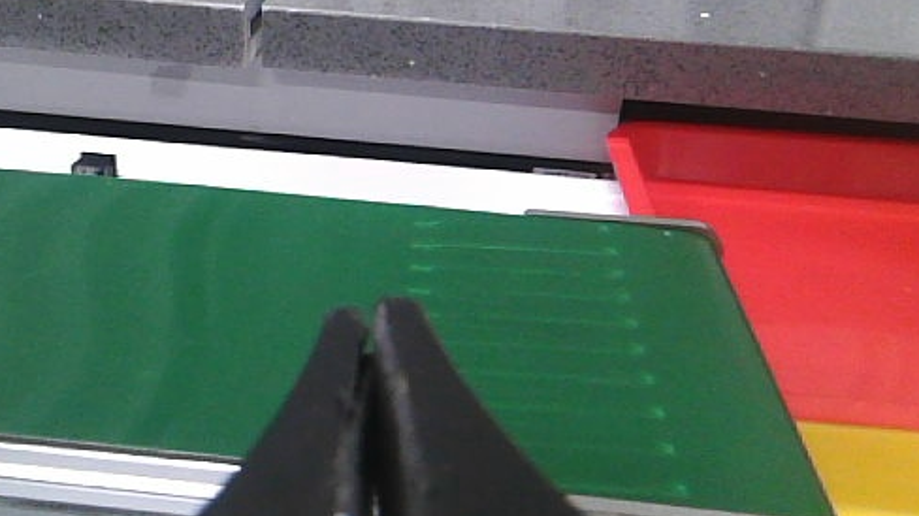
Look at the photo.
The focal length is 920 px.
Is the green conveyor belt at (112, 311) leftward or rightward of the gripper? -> Pretty sure it's left.
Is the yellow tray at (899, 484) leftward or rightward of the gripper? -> Pretty sure it's right.
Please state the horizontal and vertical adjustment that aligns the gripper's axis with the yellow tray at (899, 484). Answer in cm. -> You'd move 19 centimeters right and 17 centimeters down.
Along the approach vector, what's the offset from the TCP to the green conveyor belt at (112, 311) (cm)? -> Roughly 17 centimeters.
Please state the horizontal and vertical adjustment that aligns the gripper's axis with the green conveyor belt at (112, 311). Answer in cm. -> You'd move 9 centimeters left and 10 centimeters down.
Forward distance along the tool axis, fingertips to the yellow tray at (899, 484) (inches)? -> Roughly 7 inches.
